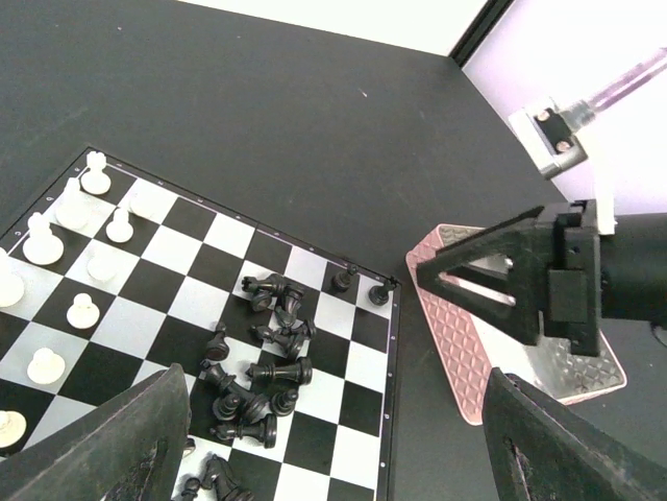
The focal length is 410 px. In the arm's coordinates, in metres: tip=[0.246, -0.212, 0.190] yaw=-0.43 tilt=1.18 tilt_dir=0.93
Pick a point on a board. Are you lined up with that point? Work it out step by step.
Board: at (183, 263)
Going straight down, the gripper lands at: (197, 493)
Gap right in the picture ≈ -0.039 m
Gap up in the picture ≈ 0.137 m
Picture right, in the arm's axes = (cos(yaw), sin(yaw)) = (cos(-0.43), sin(-0.43)) = (0.909, -0.417)
Picture up, in the arm's axes = (-sin(yaw), cos(yaw)) = (0.417, 0.909)
Move = gap right × picture right + gap up × picture up = -0.039 × (0.909, -0.417) + 0.137 × (0.417, 0.909) = (0.022, 0.141) m
New position = tip + move = (0.246, -0.212) + (0.022, 0.141) = (0.268, -0.071) m
Distance to move = √(0.022² + 0.141²) = 0.143 m
Lined up (within 0.02 m)? 0.143 ≥ 0.02, so no
